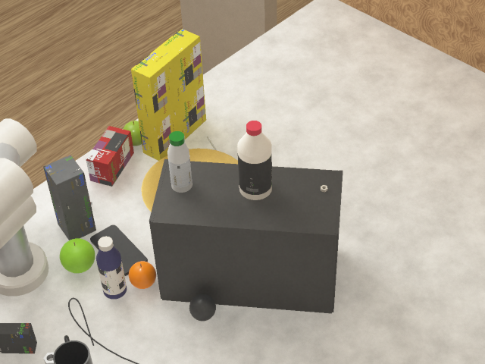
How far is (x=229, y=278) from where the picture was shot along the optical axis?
197.6cm

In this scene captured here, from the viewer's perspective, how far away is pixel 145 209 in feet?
7.37

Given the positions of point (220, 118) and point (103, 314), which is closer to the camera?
point (103, 314)

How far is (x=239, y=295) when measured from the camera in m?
2.01

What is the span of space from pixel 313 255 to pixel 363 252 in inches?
11.01

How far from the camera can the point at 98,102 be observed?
3.82 metres

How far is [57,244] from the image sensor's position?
2.18m

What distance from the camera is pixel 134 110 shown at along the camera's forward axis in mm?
3784

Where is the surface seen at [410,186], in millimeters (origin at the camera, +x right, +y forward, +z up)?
(403, 2275, -10)

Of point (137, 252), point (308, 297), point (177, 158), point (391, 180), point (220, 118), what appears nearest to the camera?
point (177, 158)

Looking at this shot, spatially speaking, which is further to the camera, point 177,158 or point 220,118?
point 220,118

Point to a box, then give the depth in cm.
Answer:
(170, 92), 226.1 cm

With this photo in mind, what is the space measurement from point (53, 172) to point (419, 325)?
0.85m

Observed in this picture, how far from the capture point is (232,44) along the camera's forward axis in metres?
3.65

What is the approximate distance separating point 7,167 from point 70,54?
7.251 feet

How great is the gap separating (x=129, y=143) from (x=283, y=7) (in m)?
2.07

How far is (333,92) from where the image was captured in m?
2.52

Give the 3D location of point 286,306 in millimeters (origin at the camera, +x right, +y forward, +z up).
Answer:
(95, 2022, -266)
